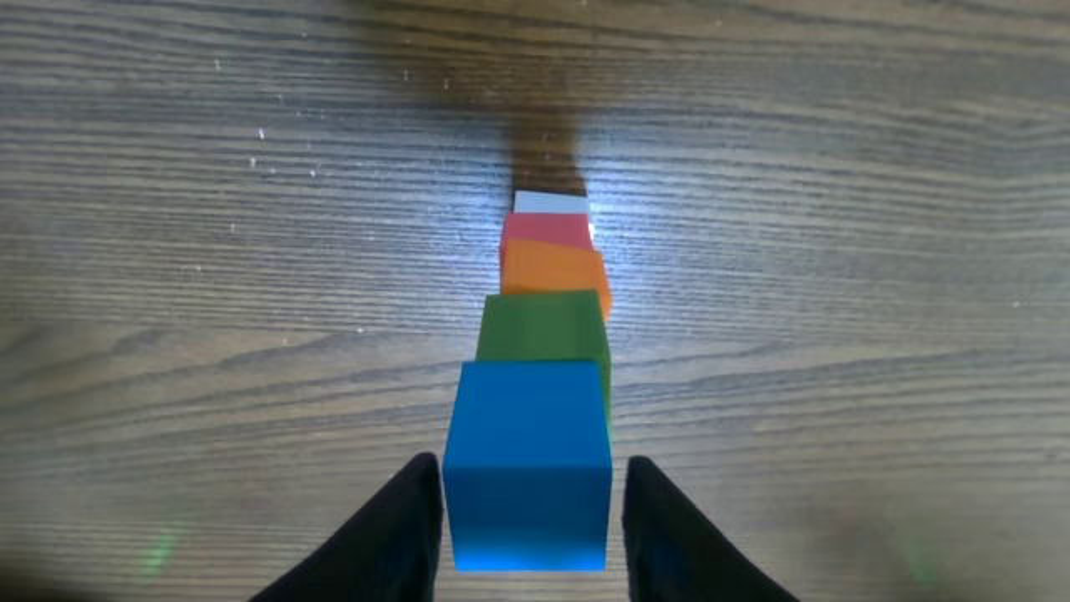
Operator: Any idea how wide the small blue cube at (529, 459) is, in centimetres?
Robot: 2.5
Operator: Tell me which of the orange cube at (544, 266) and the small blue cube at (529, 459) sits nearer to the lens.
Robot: small blue cube
